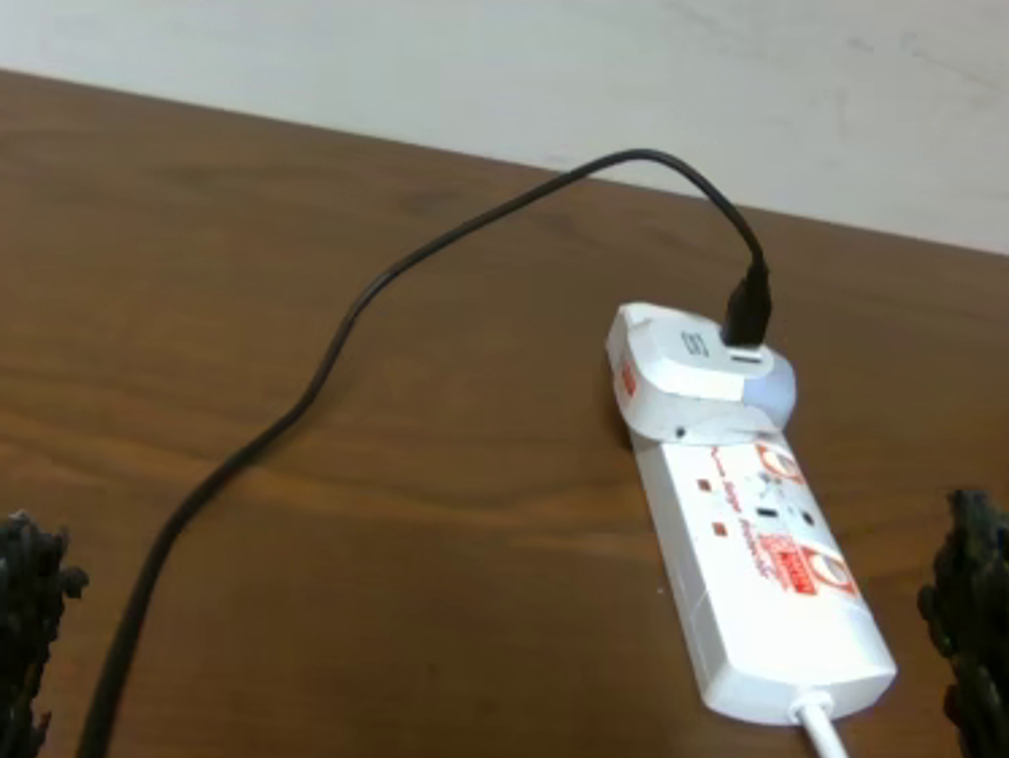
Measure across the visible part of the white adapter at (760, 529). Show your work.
Actual span ≈ 6.1 cm
Edges: (667, 562), (821, 508)
Apparent span = √((821 - 667)² + (562 - 508)²) = 163 px
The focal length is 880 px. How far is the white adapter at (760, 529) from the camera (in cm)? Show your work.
Depth = focal length · actual span / apparent span = 880 · 6.1 / 163 = 32.9 cm
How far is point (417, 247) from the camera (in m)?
0.49
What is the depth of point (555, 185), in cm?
57.5
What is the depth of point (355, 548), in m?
0.30
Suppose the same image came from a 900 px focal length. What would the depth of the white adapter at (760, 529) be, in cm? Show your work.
Depth = focal length · actual span / apparent span = 900 · 6.1 / 163 = 33.7 cm
